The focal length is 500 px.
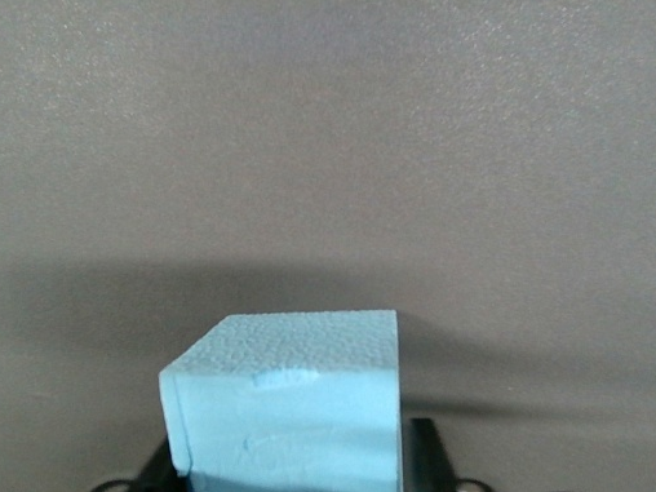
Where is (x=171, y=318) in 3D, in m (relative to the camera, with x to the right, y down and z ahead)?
(-0.057, 0.026, 0.179)

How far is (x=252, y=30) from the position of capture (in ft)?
0.54

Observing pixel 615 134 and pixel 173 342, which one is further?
pixel 173 342

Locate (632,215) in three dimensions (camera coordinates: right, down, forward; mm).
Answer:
(98, -10, 161)

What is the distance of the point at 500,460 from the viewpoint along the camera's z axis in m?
0.17

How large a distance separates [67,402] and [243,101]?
0.428 ft

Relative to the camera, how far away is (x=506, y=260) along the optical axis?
0.17 m

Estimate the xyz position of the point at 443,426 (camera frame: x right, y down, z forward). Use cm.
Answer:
(4.1, 6.4, 17.4)

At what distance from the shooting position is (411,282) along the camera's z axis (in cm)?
17.0

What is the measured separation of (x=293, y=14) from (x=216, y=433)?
0.423 ft

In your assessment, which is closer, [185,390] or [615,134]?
[185,390]

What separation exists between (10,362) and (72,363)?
2.5 centimetres

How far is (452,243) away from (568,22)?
7.6 centimetres

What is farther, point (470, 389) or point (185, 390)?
point (470, 389)

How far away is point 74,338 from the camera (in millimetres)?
183

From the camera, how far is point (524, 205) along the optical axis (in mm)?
164

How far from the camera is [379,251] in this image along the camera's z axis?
170 millimetres

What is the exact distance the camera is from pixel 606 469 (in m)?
0.17

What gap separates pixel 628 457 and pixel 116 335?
187 millimetres

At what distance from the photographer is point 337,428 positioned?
0.11 meters

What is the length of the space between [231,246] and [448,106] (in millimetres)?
86
